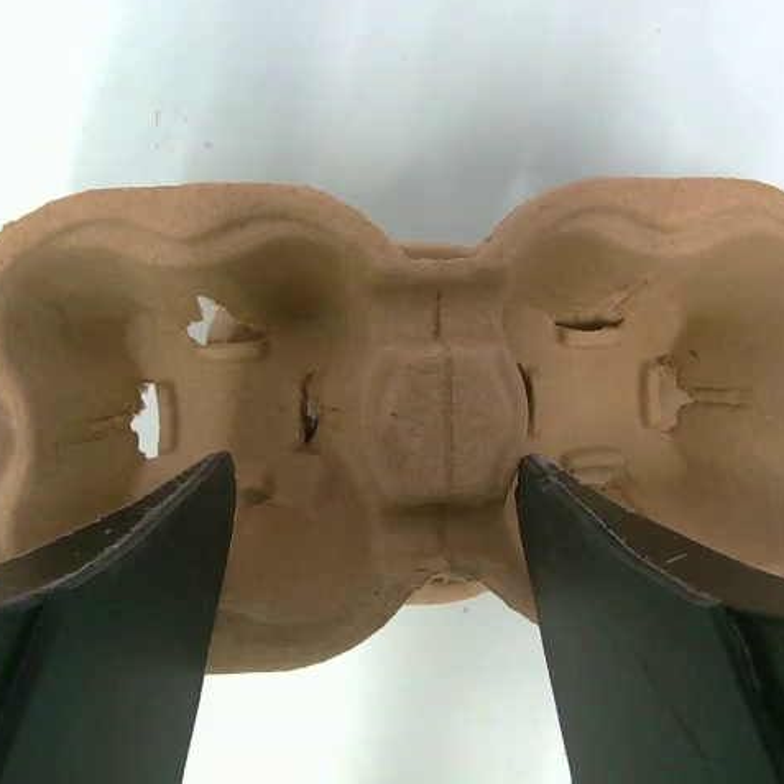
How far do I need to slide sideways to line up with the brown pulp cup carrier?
Roughly 0.086 m right.

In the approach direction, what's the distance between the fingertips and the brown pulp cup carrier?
The brown pulp cup carrier is 0.047 m ahead.

